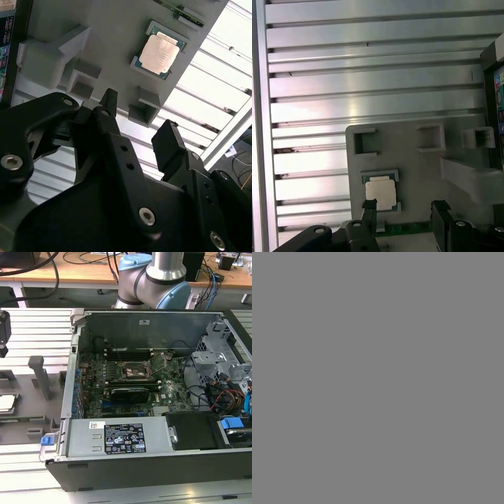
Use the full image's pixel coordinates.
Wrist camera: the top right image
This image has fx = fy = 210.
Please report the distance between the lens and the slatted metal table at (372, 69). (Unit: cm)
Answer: 33.2
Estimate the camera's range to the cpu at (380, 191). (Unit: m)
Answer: 0.298
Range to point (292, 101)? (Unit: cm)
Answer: 33.5
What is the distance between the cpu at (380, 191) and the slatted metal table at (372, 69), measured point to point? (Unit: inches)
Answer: 7.4
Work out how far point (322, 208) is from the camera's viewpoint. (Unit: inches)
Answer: 12.7
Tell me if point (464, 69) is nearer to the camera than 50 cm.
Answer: yes
